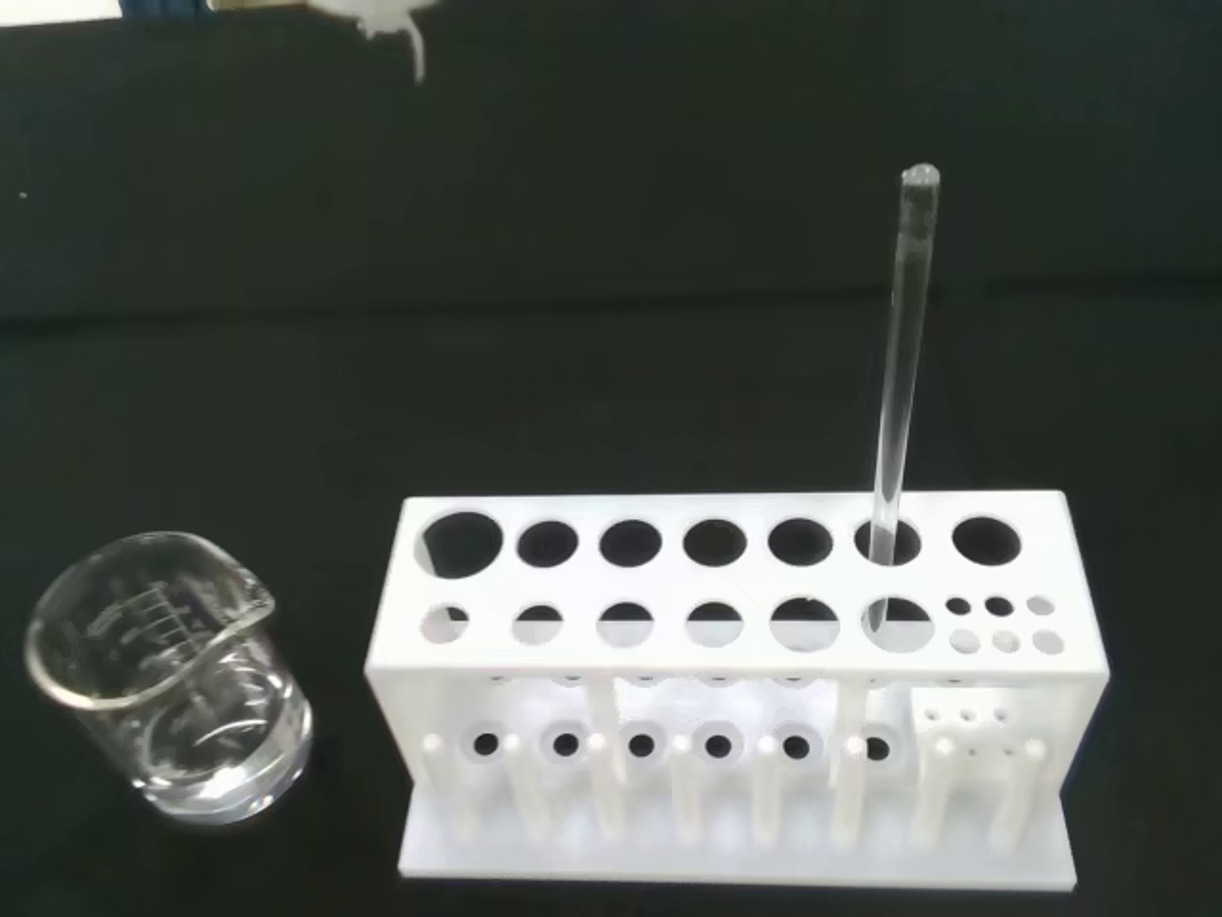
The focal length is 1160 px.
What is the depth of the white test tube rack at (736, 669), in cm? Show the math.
True size ≈ 22.7 cm
Edge pixels: (373, 690), (1104, 690)
Apparent size = 1104 − 373 = 731 px
Distance = focal length × true size / apparent size = 1160 × 22.7 / 731 = 36.0 cm
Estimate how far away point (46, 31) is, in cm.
86.2
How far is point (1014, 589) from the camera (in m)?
0.368
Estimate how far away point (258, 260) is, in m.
0.659
